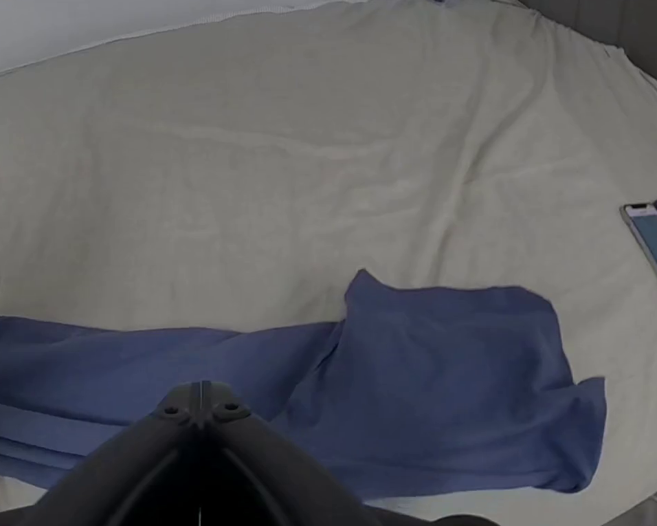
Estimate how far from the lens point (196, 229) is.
36.8 cm.
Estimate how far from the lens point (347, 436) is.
25.6 cm.
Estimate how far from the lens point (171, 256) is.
34.6 cm.
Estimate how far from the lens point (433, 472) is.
24.5 cm.
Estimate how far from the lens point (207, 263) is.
34.2 cm.
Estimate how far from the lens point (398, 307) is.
32.1 cm.
